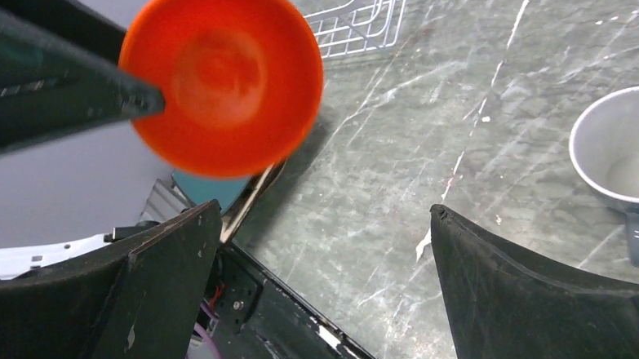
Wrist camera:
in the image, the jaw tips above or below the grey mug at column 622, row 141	below
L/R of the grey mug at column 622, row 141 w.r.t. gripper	right
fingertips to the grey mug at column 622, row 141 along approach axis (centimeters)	9.2
